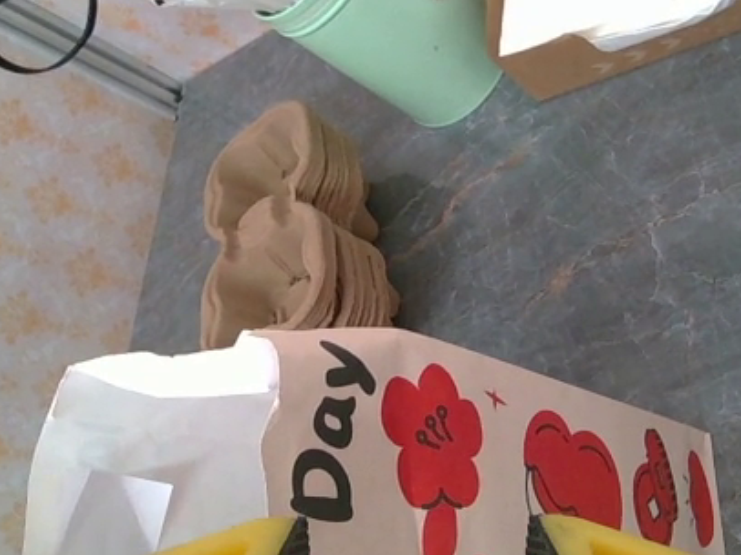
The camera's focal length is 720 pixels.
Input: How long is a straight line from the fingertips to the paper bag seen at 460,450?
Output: 0.11 meters.
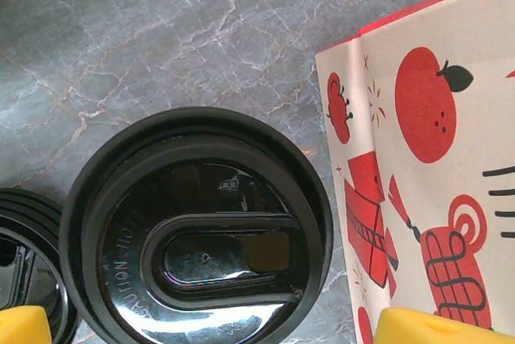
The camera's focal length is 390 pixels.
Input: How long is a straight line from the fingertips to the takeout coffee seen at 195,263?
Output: 0.03 meters.
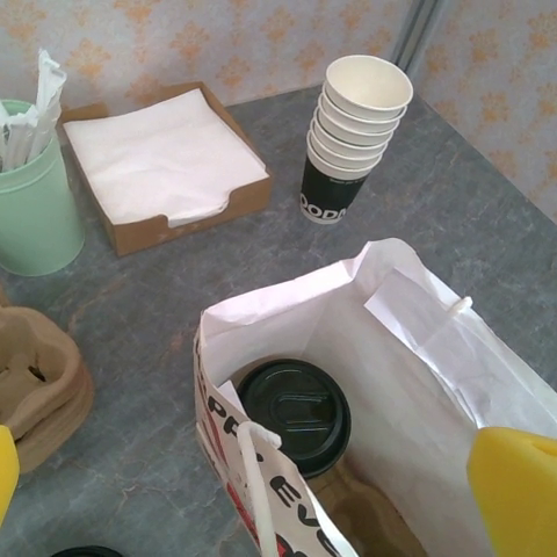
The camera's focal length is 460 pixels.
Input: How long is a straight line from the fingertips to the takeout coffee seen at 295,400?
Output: 0.25 meters.
